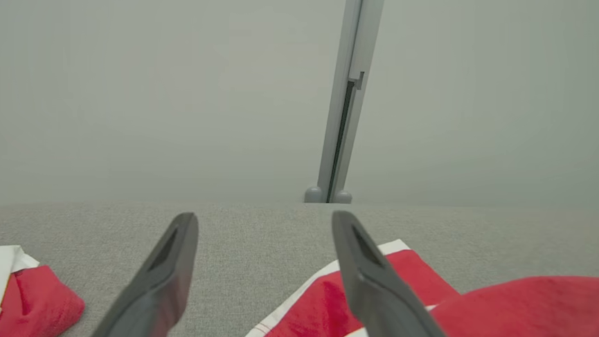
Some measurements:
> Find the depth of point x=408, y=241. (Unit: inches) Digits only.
15.5
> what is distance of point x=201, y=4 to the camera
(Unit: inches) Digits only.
24.3
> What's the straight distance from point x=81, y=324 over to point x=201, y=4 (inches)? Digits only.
22.1
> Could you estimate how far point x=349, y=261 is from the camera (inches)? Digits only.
3.4
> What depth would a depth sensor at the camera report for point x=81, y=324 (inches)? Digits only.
9.1
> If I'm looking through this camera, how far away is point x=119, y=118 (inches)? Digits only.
26.2
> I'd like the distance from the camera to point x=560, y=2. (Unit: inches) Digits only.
27.7
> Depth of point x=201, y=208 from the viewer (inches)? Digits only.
16.7
